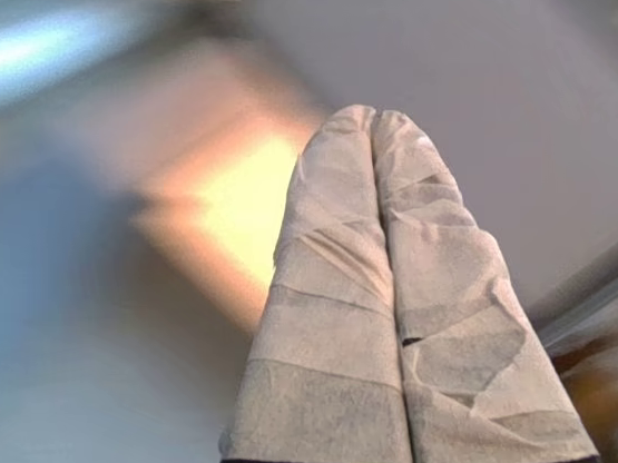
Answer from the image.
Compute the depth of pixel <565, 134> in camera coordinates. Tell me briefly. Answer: Somewhere near 816 mm.
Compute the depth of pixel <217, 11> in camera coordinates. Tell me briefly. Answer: Somewhere near 912 mm.
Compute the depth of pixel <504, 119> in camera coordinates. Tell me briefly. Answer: Somewhere near 832 mm.
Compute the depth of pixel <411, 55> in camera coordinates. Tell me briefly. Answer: Somewhere near 833 mm.
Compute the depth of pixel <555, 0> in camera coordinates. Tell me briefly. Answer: Somewhere near 741 mm.
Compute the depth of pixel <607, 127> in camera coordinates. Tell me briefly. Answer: Somewhere near 797 mm.
